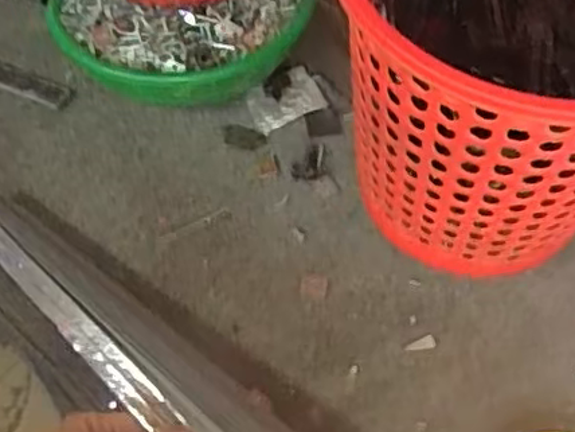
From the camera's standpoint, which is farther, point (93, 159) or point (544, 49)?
point (93, 159)

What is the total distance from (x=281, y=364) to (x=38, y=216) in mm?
218

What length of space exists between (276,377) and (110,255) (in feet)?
0.514

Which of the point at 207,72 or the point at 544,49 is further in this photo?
the point at 207,72

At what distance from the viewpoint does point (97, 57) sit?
2.130 ft

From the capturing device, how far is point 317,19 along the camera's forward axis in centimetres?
77.9

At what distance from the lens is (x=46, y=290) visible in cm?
57.0

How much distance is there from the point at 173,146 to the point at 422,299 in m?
0.243

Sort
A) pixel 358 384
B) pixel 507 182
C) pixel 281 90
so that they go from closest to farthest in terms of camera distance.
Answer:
pixel 507 182
pixel 358 384
pixel 281 90

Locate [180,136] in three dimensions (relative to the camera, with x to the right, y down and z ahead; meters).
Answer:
(-0.091, -0.068, 0.699)

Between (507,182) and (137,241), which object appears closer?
(507,182)

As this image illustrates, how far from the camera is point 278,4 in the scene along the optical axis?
687 millimetres

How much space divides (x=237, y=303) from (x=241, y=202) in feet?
0.304

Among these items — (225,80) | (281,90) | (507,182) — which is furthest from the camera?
(281,90)

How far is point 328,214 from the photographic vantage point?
0.663 meters

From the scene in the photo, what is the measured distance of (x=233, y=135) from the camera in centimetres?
69.7

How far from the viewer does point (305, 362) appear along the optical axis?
59.0 centimetres

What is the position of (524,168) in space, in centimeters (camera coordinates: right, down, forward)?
(13.6, -2.7, 46.3)

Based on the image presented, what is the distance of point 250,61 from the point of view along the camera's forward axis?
2.125ft

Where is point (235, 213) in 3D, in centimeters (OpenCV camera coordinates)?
(-4.2, -0.2, 66.5)

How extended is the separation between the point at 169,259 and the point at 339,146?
0.545 feet

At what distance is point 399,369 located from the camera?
0.582 m

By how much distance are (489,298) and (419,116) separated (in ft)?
0.700
